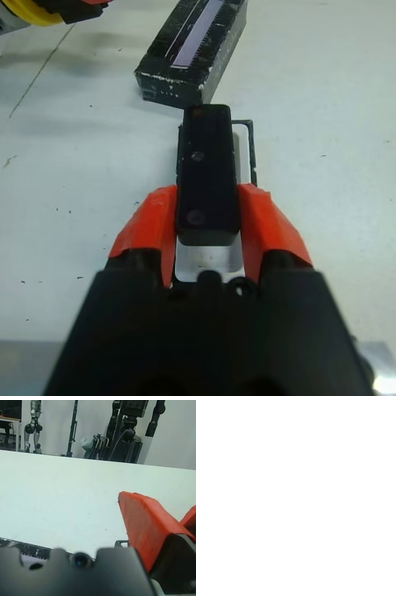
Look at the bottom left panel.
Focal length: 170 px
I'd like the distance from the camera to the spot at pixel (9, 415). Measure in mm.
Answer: 2574 millimeters.
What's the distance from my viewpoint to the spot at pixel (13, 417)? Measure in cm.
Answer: 259.0 centimeters.
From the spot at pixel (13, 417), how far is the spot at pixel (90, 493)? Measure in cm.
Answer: 286.6 centimeters.
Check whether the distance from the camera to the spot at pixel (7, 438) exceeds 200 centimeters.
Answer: Yes.
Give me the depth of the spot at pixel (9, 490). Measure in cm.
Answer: 29.0 centimeters.
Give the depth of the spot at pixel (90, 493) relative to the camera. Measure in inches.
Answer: 14.3 inches.
